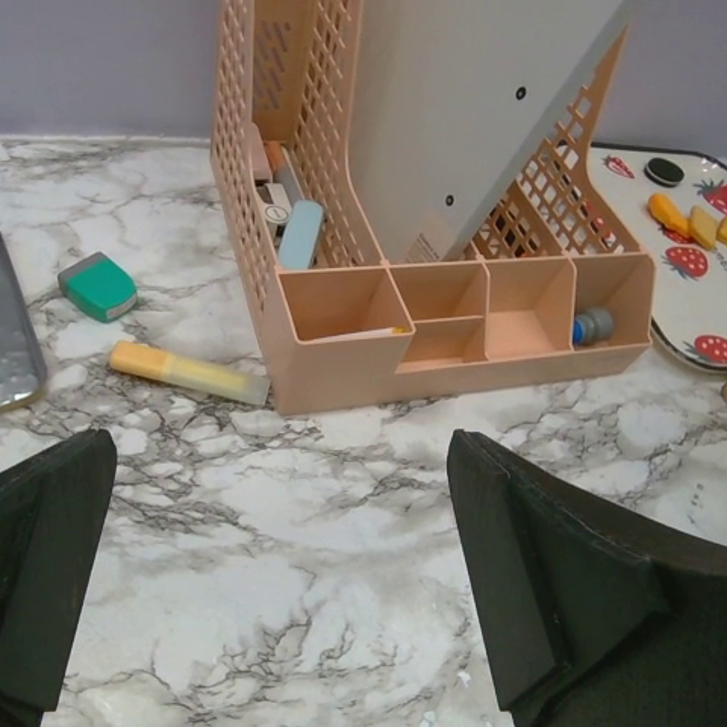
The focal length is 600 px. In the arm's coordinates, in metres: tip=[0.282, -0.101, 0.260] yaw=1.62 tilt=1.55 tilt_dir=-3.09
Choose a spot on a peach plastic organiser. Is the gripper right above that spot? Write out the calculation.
Peach plastic organiser: pixel (485, 318)
Where the gripper would land: (217, 667)
Offset right in the image: about 0.177 m
Offset up in the image: about 0.237 m
Image right, in the arm's axes = (cos(yaw), sin(yaw)) = (cos(1.62), sin(1.62)) = (-0.049, 0.999)
Image up, in the arm's axes = (-sin(yaw), cos(yaw)) = (-0.999, -0.049)
Move = offset right * image right + offset up * image up = 0.177 * (-0.049, 0.999) + 0.237 * (-0.999, -0.049) = (-0.245, 0.165) m
Goal = tip + move = (0.282, -0.101) + (-0.245, 0.165) = (0.037, 0.064) m
Length of the move = sqrt((-0.245)^2 + 0.165^2) = 0.295 m
Lined up (within 0.02 m)? 0.295 >= 0.02, so no
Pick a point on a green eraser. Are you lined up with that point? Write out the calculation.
Green eraser: pixel (97, 287)
Where the gripper would land: (217, 667)
Offset right in the image: about -0.119 m
Offset up in the image: about 0.261 m
Image right, in the arm's axes = (cos(yaw), sin(yaw)) = (cos(1.62), sin(1.62)) = (-0.049, 0.999)
Image up, in the arm's axes = (-sin(yaw), cos(yaw)) = (-0.999, -0.049)
Move = offset right * image right + offset up * image up = -0.119 * (-0.049, 0.999) + 0.261 * (-0.999, -0.049) = (-0.255, -0.132) m
Goal = tip + move = (0.282, -0.101) + (-0.255, -0.132) = (0.027, -0.233) m
Length of the move = sqrt((-0.255)^2 + (-0.132)^2) = 0.287 m
Lined up (within 0.02 m)? 0.287 >= 0.02, so no
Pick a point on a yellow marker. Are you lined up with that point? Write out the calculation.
Yellow marker: pixel (138, 359)
Where the gripper would land: (217, 667)
Offset right in the image: about -0.076 m
Offset up in the image: about 0.198 m
Image right, in the arm's axes = (cos(yaw), sin(yaw)) = (cos(1.62), sin(1.62)) = (-0.049, 0.999)
Image up, in the arm's axes = (-sin(yaw), cos(yaw)) = (-0.999, -0.049)
Move = offset right * image right + offset up * image up = -0.076 * (-0.049, 0.999) + 0.198 * (-0.999, -0.049) = (-0.194, -0.086) m
Goal = tip + move = (0.282, -0.101) + (-0.194, -0.086) = (0.088, -0.187) m
Length of the move = sqrt((-0.194)^2 + (-0.086)^2) = 0.212 m
Lined up (within 0.02 m)? 0.212 >= 0.02, so no
